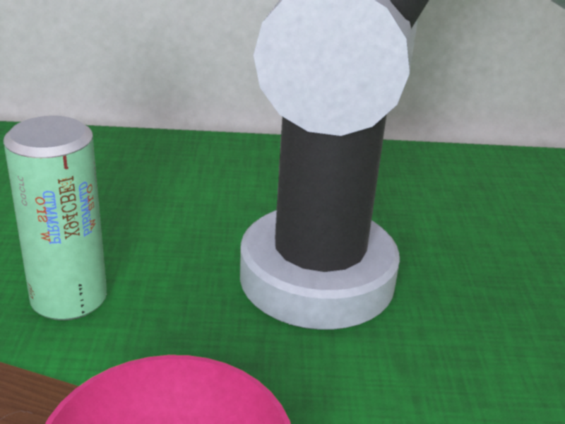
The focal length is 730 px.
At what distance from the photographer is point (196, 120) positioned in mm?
802

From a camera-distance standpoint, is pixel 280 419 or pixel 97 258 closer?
pixel 280 419

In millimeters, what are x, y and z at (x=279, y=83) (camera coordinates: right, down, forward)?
(-2, -75, 430)

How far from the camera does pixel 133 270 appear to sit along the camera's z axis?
560 mm

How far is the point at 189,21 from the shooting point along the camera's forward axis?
0.743 m

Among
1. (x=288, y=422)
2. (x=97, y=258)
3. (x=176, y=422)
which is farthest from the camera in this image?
(x=97, y=258)

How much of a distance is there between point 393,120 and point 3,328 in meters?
0.471

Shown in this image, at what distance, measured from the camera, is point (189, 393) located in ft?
1.394

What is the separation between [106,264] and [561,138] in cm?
52.6

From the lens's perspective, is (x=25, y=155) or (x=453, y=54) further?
(x=453, y=54)

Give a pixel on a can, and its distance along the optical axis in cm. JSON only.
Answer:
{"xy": [57, 215], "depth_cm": 45.8}

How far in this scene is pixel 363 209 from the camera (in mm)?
498

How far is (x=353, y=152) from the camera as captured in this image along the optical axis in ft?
1.528

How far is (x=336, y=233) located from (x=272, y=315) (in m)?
0.075

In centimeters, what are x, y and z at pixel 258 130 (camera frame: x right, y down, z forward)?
(-2.7, -9.0, 80.8)

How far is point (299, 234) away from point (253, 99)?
31.9 centimetres

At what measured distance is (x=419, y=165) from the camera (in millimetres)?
729

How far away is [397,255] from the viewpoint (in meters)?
0.540
